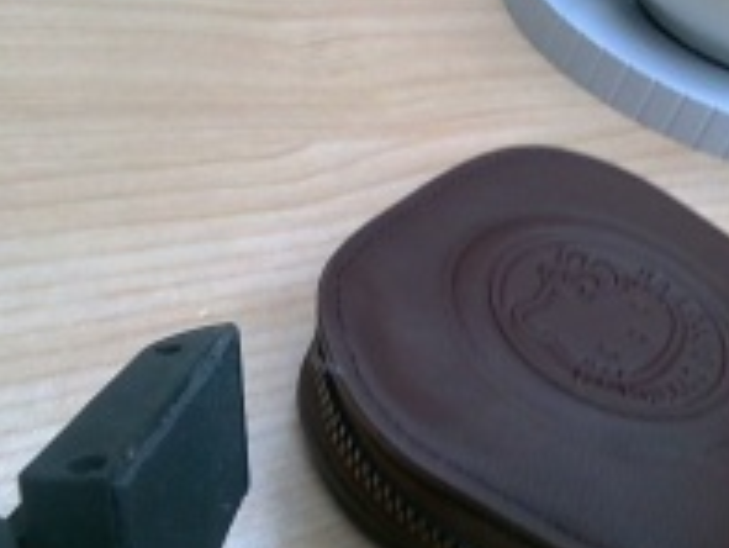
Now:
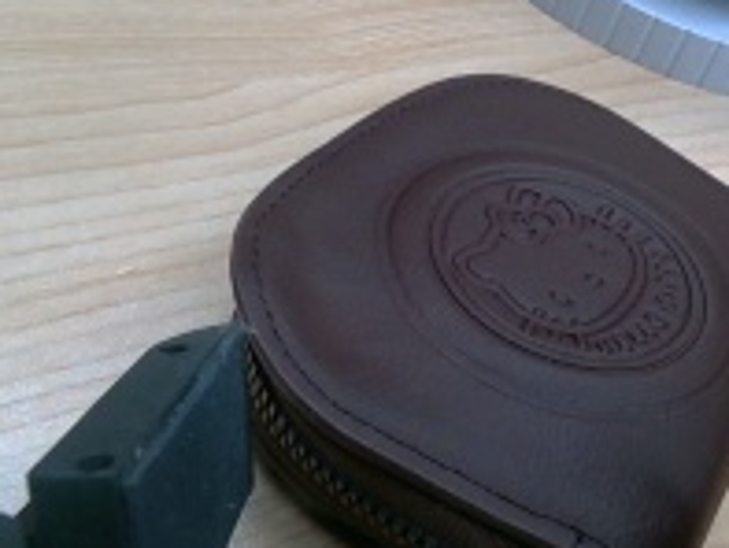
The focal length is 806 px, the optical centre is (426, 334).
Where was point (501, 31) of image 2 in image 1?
[541, 103]
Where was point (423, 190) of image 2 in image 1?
[482, 249]
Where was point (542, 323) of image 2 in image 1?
[591, 373]
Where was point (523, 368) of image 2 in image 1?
[576, 412]
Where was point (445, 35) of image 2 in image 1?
[490, 105]
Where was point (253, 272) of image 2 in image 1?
[338, 318]
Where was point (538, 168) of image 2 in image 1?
[584, 232]
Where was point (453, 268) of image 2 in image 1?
[511, 320]
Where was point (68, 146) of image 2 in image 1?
[152, 199]
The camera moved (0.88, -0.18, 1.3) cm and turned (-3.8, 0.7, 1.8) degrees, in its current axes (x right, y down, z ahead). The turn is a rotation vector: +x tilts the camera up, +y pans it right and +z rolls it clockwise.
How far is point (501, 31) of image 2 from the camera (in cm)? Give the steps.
Same point in image 1: (541, 103)
Lens distortion: small
With the camera's turn undone = (541, 103) rotated by (3.8, -0.7, -1.8) degrees = (525, 41)
Shift in x = 525 - 501 = 24 px
Pixels from centre = 525 - 426 = 99 px
Depth = (focal length * move right - pixels from centre * move ahead) / shift = (806 * 0.88 - 99 * 1.3) / 24 = (709.28 - 128.7) / 24 = 580.58 / 24 = 24.2 cm
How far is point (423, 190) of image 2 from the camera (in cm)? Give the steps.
Same point in image 1: (482, 249)
Lens distortion: small
With the camera's turn undone = (482, 249) rotated by (3.8, -0.7, -1.8) degrees = (469, 193)
Shift in x = 469 - 423 = 46 px
Pixels from centre = 469 - 426 = 43 px
Depth = (focal length * move right - pixels from centre * move ahead) / shift = (806 * 0.88 - 43 * 1.3) / 46 = (709.28 - 55.9) / 46 = 653.38 / 46 = 14.2 cm
